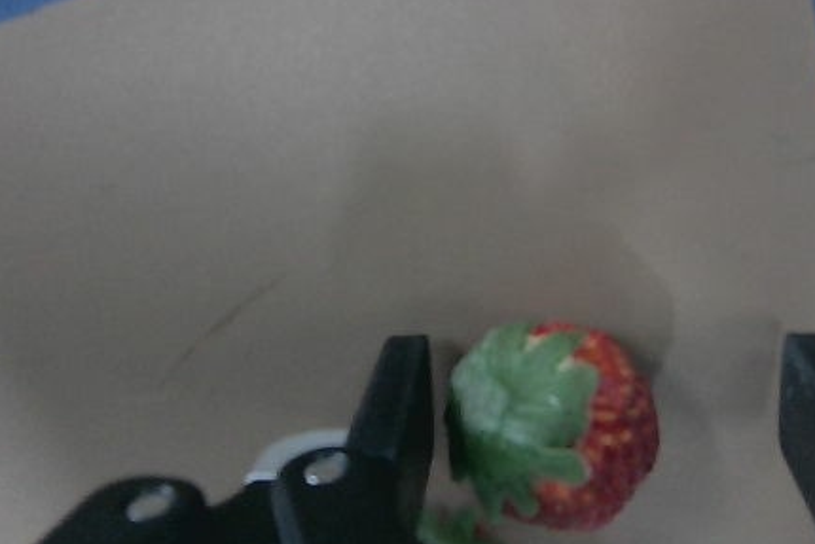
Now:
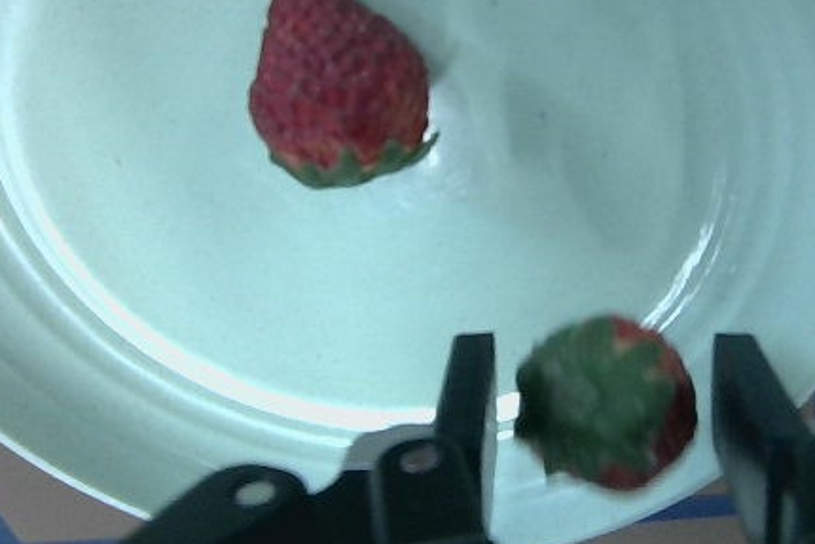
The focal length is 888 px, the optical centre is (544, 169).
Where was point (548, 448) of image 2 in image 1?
moved
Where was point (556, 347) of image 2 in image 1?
moved
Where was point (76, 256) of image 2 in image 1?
out of view
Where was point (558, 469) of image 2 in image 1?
moved
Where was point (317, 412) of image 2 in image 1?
out of view
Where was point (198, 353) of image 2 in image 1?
out of view
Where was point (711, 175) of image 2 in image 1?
out of view
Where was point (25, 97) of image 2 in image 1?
out of view
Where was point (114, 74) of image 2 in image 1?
out of view
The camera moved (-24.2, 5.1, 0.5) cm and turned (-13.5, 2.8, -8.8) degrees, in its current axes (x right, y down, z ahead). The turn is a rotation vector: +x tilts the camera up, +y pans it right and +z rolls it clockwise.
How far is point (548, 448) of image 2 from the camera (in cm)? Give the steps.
Same point in image 1: it moved, so can't triangulate
Depth ≈ 14.8 cm
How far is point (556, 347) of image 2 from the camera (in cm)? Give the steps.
Same point in image 1: it moved, so can't triangulate
Depth ≈ 15.3 cm
